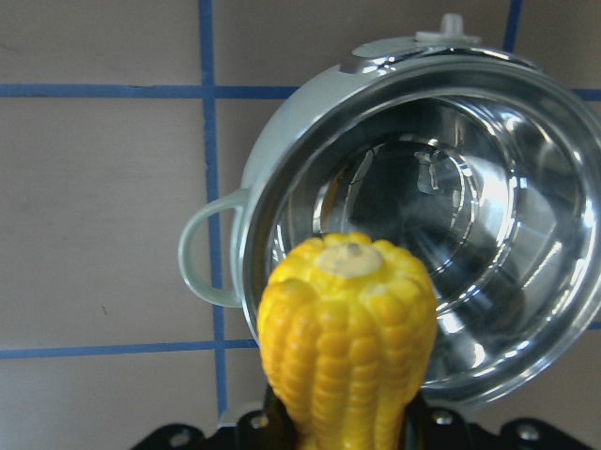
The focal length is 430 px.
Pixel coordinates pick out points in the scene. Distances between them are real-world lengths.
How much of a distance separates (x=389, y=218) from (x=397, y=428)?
254mm

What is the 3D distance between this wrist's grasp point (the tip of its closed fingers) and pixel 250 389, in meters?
0.320

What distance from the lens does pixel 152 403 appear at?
447mm

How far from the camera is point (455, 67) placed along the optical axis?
0.745 feet

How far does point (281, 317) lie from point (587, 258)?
0.879ft

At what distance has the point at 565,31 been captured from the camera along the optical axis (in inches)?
13.77

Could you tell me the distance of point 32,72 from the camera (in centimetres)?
32.7

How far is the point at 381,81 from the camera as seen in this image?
22.9 centimetres

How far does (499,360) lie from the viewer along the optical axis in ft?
1.049

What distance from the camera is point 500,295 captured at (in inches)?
13.33

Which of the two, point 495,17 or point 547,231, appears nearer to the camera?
point 547,231

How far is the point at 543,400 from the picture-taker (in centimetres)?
49.3

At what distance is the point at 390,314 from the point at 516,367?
10.15 inches

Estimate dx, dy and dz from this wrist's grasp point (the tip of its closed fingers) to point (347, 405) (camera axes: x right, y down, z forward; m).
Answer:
(0.000, -0.011, -0.046)

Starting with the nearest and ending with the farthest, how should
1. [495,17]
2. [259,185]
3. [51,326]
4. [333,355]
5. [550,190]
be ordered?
[333,355]
[259,185]
[550,190]
[495,17]
[51,326]

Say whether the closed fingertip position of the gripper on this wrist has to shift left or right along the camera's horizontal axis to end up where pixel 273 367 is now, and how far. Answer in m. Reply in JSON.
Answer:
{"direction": "left", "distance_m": 0.020}

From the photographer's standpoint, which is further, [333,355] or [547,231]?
[547,231]

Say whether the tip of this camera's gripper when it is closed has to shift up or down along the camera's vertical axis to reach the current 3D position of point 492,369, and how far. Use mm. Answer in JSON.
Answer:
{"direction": "down", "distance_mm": 49}

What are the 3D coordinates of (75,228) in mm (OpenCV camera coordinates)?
(-197, 3, 373)

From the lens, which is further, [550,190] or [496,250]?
[496,250]

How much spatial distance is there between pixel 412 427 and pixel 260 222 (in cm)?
15.3

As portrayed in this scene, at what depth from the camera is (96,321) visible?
0.407 metres

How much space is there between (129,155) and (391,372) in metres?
0.309

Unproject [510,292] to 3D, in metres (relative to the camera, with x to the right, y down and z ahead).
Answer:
(0.158, 0.053, 0.333)

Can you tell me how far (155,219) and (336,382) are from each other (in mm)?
304

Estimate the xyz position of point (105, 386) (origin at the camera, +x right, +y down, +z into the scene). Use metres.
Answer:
(-0.200, 0.163, 0.435)

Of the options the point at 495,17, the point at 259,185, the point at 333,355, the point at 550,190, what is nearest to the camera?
the point at 333,355
